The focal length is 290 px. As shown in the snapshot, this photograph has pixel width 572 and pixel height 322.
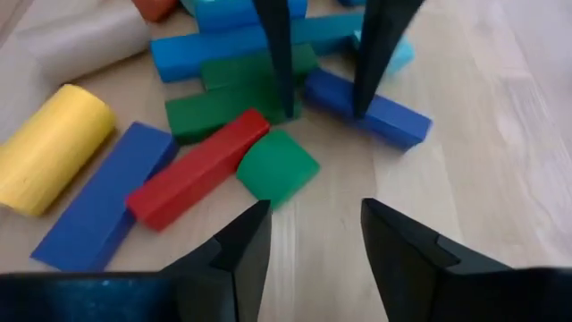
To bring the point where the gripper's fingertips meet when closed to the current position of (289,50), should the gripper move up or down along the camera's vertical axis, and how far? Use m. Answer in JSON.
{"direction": "up", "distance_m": 0.073}

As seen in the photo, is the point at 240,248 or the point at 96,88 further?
the point at 96,88

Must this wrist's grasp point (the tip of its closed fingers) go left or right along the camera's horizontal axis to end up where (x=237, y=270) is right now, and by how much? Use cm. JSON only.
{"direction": "left", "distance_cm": 2.2}

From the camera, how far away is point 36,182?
0.13 m

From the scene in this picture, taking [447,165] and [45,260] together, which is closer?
[45,260]

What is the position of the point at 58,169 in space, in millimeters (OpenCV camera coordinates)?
(-108, 3, 134)

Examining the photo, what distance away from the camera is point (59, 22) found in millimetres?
158

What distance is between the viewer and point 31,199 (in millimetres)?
127

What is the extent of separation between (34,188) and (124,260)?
0.05 meters

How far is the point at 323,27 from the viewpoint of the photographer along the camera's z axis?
8.01 inches

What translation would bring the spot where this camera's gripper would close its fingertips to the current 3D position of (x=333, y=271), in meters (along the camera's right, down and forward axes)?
(0.012, 0.035, 0.035)

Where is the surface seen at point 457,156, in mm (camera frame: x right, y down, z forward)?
(108, -5, 185)

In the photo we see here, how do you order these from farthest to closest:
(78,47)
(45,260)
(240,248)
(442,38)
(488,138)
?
(442,38), (488,138), (78,47), (45,260), (240,248)

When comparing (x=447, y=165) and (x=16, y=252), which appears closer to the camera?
(x=16, y=252)

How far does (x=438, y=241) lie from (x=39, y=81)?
0.22 metres

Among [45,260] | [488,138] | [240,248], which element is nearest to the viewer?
[240,248]

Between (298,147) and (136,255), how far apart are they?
96mm

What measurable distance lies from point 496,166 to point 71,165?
24.3cm

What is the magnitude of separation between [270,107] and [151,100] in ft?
0.24

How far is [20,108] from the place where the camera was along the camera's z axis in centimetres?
16.2

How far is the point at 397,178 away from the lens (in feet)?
0.56

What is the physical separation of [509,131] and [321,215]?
152 millimetres

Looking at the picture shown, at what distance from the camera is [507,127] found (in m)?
0.20

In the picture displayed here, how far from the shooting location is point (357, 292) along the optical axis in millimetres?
141

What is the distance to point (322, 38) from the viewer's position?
19.8 cm

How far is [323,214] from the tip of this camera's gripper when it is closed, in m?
0.05

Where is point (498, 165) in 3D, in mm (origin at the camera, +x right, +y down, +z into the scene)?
(135, 2, 185)
